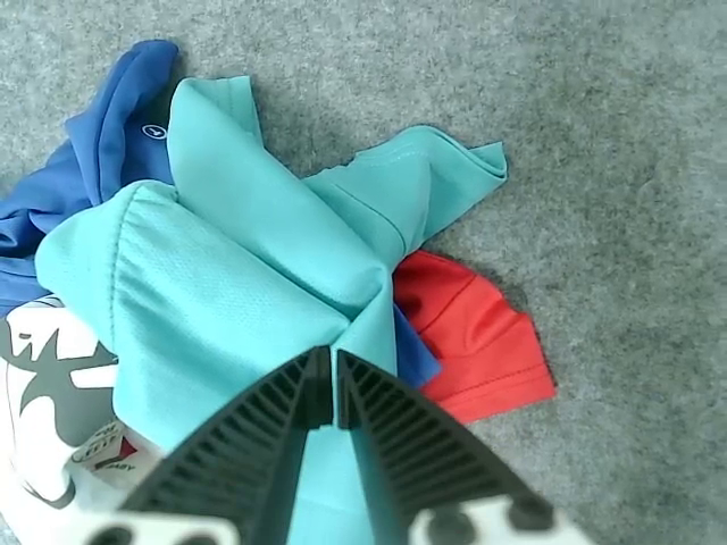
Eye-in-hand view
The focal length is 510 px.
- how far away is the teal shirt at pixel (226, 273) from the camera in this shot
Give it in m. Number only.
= 0.17
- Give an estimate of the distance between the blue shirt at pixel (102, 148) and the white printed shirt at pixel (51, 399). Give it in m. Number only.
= 0.11
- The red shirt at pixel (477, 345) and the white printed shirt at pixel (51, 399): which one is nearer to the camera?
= white printed shirt
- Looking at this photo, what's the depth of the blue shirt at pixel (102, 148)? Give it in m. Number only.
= 0.23
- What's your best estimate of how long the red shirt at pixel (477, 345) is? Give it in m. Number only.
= 0.08
